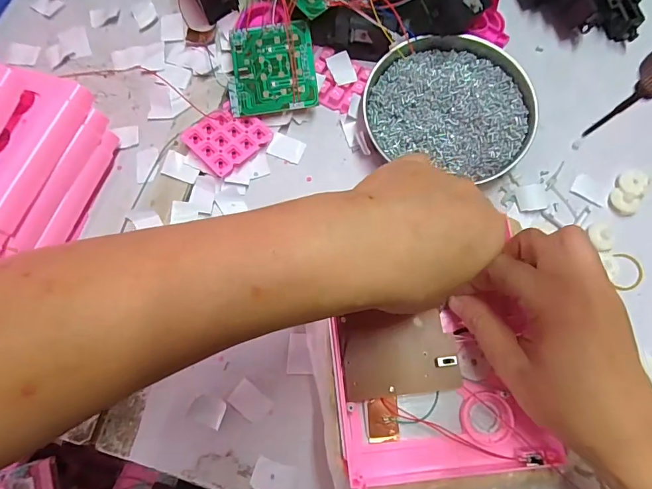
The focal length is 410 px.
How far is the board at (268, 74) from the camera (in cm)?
33.9
